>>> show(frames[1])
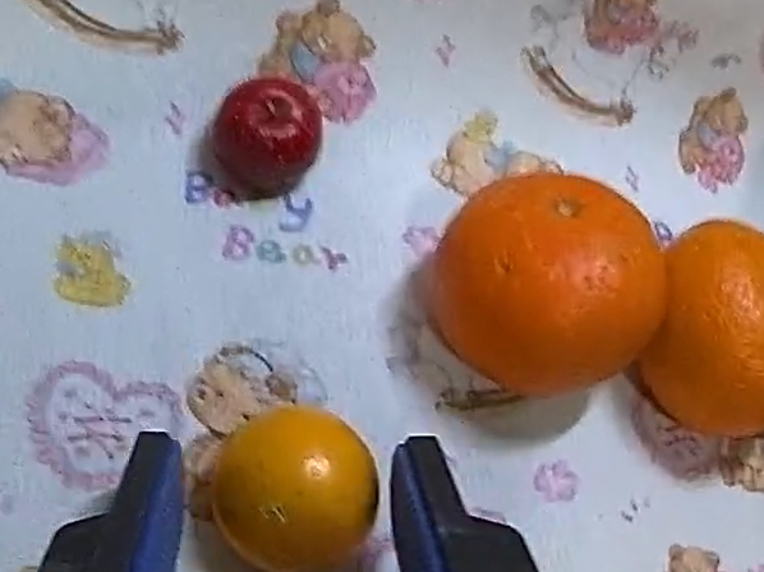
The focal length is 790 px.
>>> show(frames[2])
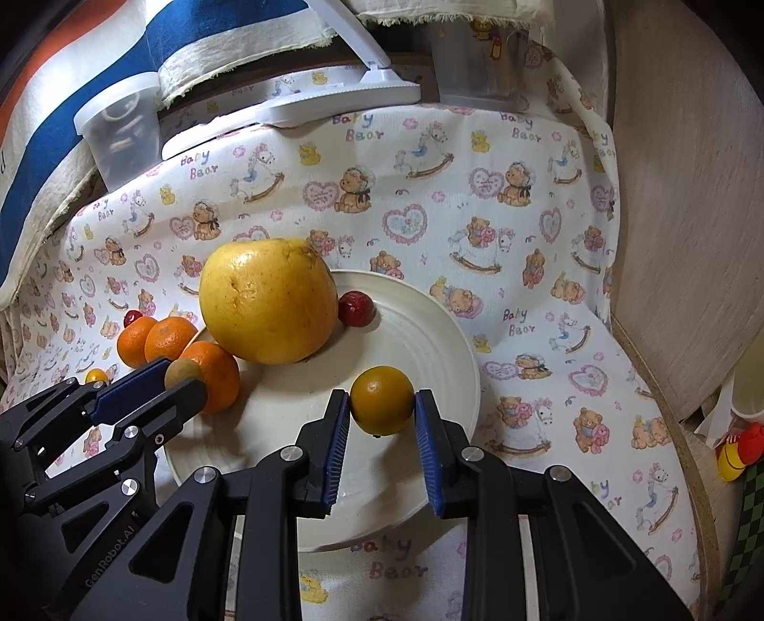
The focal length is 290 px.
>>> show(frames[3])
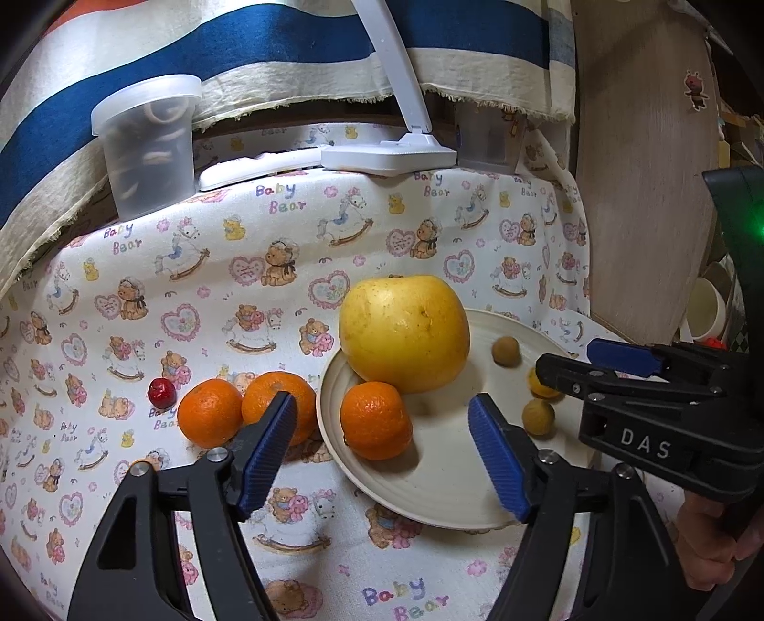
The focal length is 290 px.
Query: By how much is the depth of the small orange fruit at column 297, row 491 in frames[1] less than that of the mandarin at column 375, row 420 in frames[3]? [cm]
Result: 2.9 cm
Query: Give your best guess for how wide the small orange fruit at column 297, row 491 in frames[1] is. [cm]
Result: 2.9 cm
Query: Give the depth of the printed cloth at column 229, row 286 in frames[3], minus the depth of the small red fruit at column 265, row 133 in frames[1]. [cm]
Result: 3.6 cm
